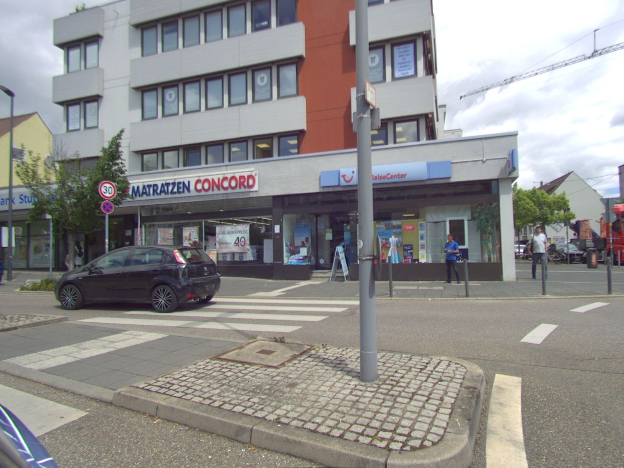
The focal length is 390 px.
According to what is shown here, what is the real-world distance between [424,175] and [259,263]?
29.4 ft

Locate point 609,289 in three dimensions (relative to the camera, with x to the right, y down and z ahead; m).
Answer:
(8.12, 1.47, 10.41)

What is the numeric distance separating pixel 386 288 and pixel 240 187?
7759 mm

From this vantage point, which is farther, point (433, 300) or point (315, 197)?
point (315, 197)

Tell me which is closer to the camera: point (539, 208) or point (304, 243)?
point (304, 243)

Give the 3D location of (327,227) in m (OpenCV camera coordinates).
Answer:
(0.76, -0.30, 18.69)

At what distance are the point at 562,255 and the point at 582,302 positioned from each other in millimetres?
19334

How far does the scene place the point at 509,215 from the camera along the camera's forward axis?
1326 cm

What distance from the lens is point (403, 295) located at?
32.8 feet

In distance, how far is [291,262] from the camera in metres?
16.2

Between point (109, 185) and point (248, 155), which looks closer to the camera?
point (109, 185)

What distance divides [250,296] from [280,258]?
5.46 metres

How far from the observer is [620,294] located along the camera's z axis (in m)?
9.37

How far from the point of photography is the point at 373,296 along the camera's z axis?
991cm

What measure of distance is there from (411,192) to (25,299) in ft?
43.9

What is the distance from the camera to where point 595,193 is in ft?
223

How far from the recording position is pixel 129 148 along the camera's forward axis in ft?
75.2

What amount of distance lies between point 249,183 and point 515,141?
33.5 ft

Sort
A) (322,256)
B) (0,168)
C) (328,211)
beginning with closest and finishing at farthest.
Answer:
1. (328,211)
2. (322,256)
3. (0,168)

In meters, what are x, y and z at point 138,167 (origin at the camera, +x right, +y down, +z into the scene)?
(-10.00, -3.75, 22.68)

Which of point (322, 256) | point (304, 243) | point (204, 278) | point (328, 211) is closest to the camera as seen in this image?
point (204, 278)

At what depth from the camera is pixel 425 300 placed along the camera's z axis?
30.3 feet

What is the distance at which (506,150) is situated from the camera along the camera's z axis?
1322cm
